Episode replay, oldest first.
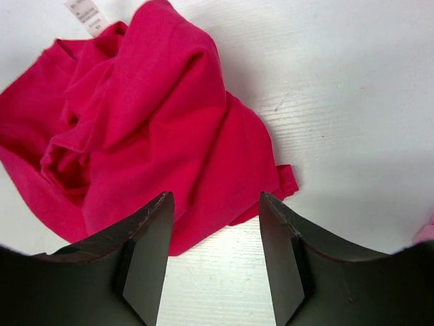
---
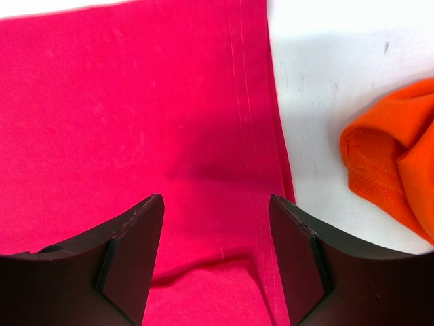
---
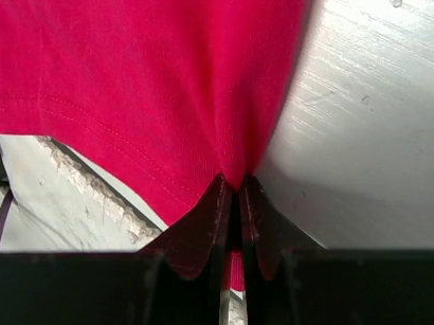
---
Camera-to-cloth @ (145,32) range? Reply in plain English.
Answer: From the lens, the cloth @ (145,32) is about 140 millimeters away.
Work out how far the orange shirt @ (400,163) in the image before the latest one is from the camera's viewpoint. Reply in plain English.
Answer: Measured from the camera, the orange shirt @ (400,163) in the image before the latest one is 147 millimeters away.
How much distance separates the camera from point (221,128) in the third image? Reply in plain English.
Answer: The distance from the camera to point (221,128) in the third image comes out to 133 millimeters.
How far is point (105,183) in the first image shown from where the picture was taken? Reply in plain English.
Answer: From the look of it, point (105,183) in the first image shown is 246 millimeters from the camera.
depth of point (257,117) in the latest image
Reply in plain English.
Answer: Relative to the camera, point (257,117) in the latest image sits at a depth of 129 millimeters.
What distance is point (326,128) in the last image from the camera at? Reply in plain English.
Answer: The camera sees point (326,128) in the last image at a depth of 118 millimeters.
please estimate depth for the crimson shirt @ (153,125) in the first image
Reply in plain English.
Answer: The distance between the lens and the crimson shirt @ (153,125) in the first image is 219 millimeters.
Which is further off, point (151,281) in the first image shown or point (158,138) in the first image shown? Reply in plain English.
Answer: Comparing point (158,138) in the first image shown and point (151,281) in the first image shown, the more distant object is point (158,138) in the first image shown.
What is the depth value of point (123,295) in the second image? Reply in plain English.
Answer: The z-distance from the camera to point (123,295) in the second image is 88 millimeters.
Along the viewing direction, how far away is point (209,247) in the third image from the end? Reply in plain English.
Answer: The camera sees point (209,247) in the third image from the end at a depth of 290 millimeters.
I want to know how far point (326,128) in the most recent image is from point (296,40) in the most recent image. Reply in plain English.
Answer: Between point (326,128) in the most recent image and point (296,40) in the most recent image, the distance is 26 millimeters.
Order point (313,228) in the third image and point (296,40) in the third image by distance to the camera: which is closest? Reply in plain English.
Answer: Of point (313,228) in the third image and point (296,40) in the third image, nearest the camera position is point (296,40) in the third image.
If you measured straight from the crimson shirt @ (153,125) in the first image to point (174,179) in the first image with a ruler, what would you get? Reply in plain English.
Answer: distance from the crimson shirt @ (153,125) in the first image to point (174,179) in the first image is roughly 47 millimeters
